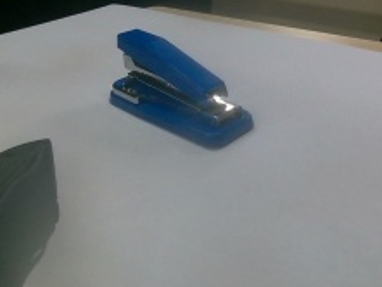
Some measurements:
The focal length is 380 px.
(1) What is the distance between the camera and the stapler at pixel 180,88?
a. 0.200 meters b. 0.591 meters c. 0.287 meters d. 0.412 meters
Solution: c
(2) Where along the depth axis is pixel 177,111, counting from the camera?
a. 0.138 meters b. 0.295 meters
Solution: b
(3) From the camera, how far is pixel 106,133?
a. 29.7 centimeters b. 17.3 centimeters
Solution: a
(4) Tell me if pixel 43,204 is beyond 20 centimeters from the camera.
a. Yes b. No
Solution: b
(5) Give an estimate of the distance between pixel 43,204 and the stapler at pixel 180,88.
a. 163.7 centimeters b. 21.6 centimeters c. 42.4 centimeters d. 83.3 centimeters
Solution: b
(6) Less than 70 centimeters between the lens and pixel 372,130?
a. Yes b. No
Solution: a
